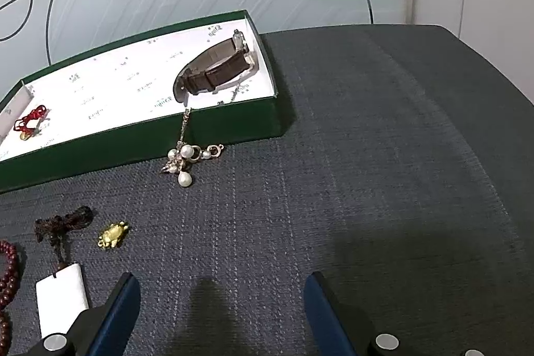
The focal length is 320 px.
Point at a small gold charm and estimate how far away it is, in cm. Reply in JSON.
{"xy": [112, 235], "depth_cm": 19.0}
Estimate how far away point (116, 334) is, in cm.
8.6
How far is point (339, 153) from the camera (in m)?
0.204
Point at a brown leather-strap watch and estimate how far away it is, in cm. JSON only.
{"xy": [215, 69], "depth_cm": 26.3}
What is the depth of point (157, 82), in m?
0.319
